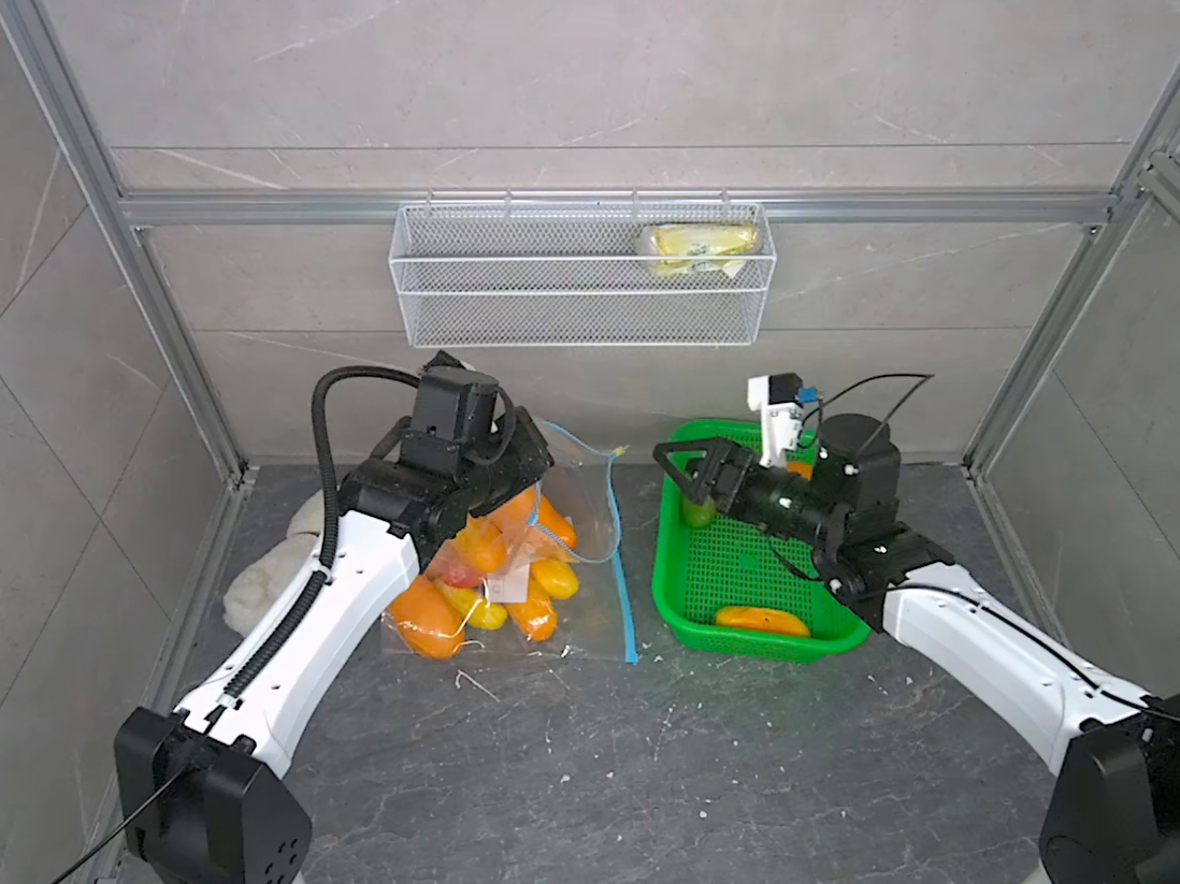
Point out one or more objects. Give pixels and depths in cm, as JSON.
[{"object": "yellow packet in wire basket", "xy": [665, 238], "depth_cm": 87.1}]
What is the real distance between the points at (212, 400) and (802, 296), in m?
0.86
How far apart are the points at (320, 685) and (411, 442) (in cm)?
20.2
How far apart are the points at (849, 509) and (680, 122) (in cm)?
49.8
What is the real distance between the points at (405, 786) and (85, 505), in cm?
49.6
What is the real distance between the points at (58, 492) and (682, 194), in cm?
78.2
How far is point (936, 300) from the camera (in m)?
1.06
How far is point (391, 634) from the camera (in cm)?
97.8
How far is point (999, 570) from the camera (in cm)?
111.9
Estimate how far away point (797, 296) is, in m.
1.04
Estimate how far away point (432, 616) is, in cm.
98.1
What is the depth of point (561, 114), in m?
0.87
